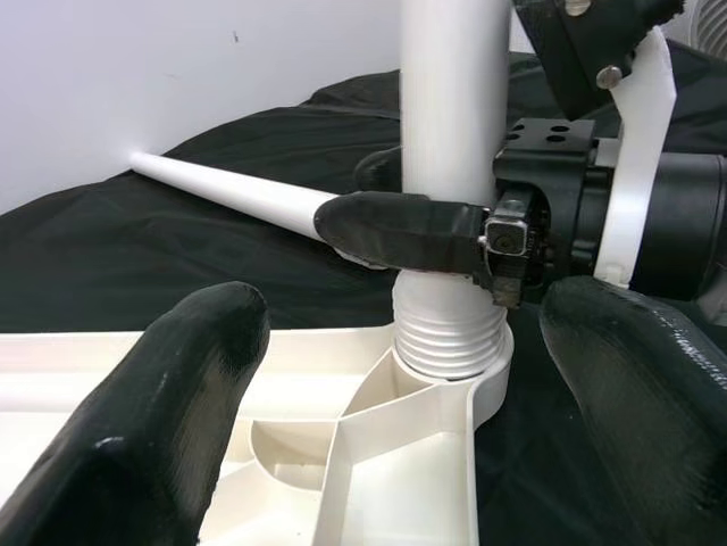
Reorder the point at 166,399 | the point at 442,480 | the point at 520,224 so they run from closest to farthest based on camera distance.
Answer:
the point at 166,399 → the point at 520,224 → the point at 442,480

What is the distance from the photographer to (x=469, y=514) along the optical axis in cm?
16.9

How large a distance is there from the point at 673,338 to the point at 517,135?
0.112 m

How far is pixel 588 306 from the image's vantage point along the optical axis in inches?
3.32

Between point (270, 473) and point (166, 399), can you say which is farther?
point (270, 473)

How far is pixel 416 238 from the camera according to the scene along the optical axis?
6.28 inches

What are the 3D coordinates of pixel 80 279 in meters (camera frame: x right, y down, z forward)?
(-0.239, 0.001, 0.388)

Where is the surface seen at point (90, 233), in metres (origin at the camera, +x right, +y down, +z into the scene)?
(-0.264, -0.043, 0.445)

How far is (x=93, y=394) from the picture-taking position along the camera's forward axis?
63mm

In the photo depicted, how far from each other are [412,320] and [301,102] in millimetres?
602

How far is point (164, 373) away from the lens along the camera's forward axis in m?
0.064

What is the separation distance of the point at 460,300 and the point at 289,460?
0.348 feet

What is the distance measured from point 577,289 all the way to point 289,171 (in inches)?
17.62

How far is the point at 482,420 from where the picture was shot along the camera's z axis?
0.692 feet

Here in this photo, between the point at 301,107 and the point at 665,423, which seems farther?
the point at 301,107

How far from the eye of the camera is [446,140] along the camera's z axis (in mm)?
157

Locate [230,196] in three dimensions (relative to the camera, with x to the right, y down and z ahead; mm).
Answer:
(-120, -74, 417)

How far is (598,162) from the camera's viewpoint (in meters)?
0.141

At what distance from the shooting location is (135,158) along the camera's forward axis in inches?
22.28

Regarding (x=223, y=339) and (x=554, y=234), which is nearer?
(x=223, y=339)

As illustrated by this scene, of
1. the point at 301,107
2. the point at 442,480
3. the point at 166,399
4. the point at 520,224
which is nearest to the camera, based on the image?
the point at 166,399

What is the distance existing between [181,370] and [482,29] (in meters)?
0.136

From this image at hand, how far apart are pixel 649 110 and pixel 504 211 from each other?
0.045 m
